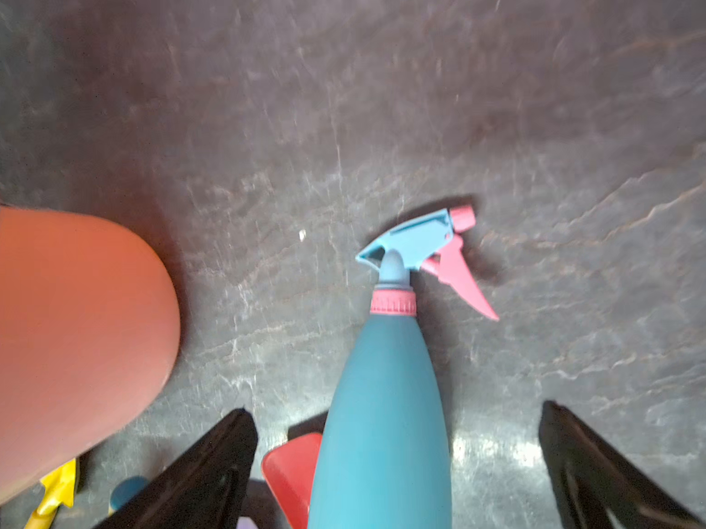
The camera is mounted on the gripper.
How far is it from the fingertips to the yellow shovel at x=60, y=482 (millimeters)?
Answer:
It measures 412 millimetres.
